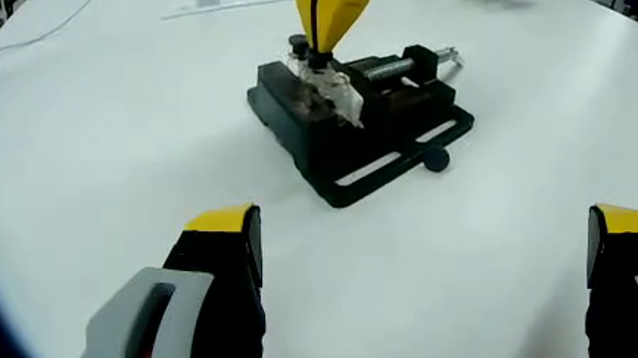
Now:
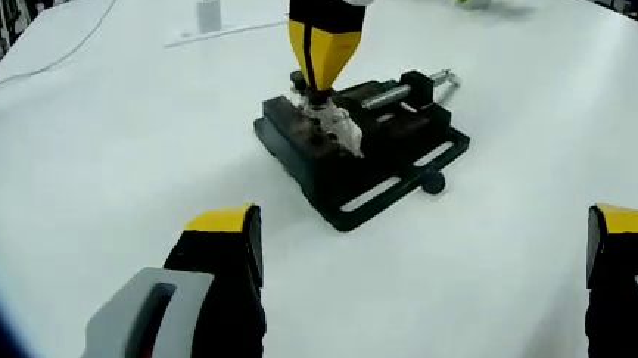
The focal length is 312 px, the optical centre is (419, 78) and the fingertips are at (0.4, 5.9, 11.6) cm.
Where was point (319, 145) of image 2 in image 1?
[316, 111]
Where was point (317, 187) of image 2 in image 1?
[311, 158]
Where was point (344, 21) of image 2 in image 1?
out of view
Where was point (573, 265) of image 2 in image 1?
[574, 261]
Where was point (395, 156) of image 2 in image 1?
[396, 131]
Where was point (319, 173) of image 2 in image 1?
[314, 141]
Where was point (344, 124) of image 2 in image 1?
[343, 90]
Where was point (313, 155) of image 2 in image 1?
[309, 120]
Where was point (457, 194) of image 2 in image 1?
[460, 174]
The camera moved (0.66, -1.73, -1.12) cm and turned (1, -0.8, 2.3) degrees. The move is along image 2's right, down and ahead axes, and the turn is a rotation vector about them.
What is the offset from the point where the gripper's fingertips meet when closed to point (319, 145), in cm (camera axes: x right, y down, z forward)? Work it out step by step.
Same point in image 1: (316, 111)
Lens distortion: small
Without the rotation = (316, 111) rotated by (-1, 0.8, -2.3) degrees = (322, 120)
Disparity in y = 120 − 145 = -25 px
Pixels from centre = 120 − 78 = 42 px
Depth = (focal length × move down − pixels from centre × move ahead) ÷ disparity = (312 × (-1.73) − 42 × (-1.12)) ÷ (-25) = (-539.76 − (-47.04)) ÷ (-25) = -492.72 ÷ (-25) = 19.7 cm
Right of the camera ≈ -6.7 cm
Down from the camera ≈ 4.4 cm
From the fingertips = (right, down, depth) − fingertips = (-6.7, 4.4, 19.7) − (0.4, 5.9, 11.6) = (-7.1, -1.5, 8.1) cm
Would the fingertips close on that exact spot? no
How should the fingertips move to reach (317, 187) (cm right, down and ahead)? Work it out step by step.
Same point in image 1: (311, 158)
Lens distortion: too large to triangulate
Depth by eye ≈ 18.5 cm
Right of the camera ≈ -6.6 cm
Down from the camera ≈ 7.1 cm
From the fingertips = (right, down, depth) − fingertips = (-6.6, 7.1, 18.5) − (0.4, 5.9, 11.6) = (-7.0, 1.2, 6.9) cm
Would the fingertips close on that exact spot? no
